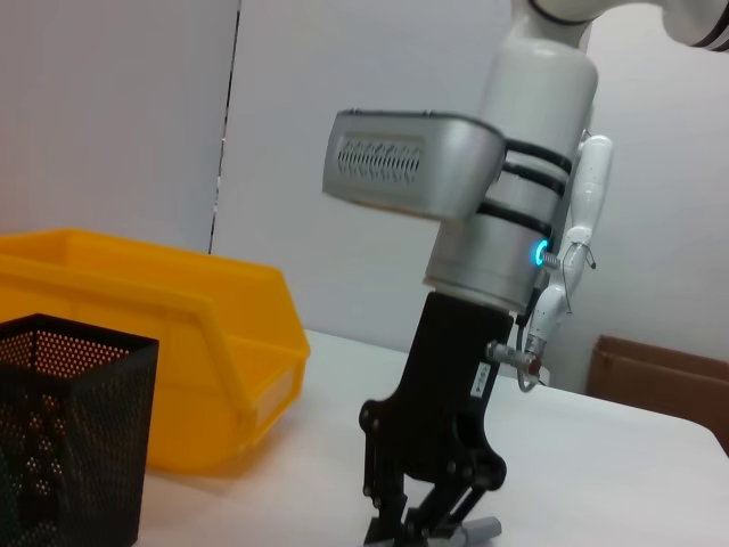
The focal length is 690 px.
Could you work out the distance between the surface at (245, 214) and the surface at (277, 87) in centimetres? Number only.
Answer: 15.7
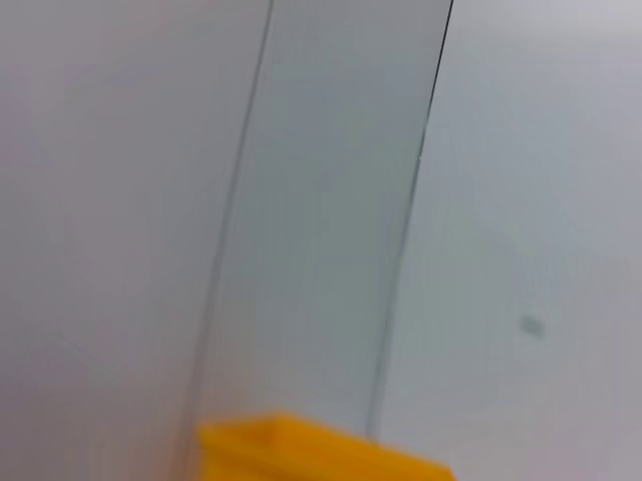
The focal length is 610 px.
Could you work out the distance between the surface at (254, 416) and the surface at (413, 264) in centimetres? Number only.
Answer: 35.9
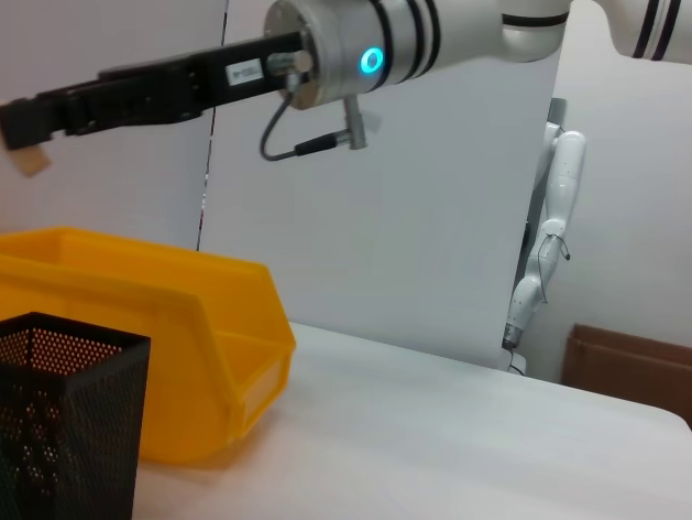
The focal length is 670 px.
Could you work out the distance between the surface at (307, 495) and the surface at (599, 115) in centimetres? Number only.
Answer: 252.6
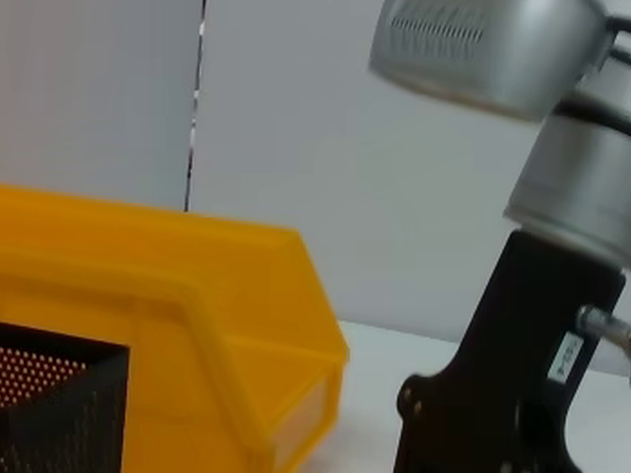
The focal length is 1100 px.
Could you work out the distance between the surface at (11, 71) and the surface at (613, 176) in centimetres? Number only.
Answer: 41.3
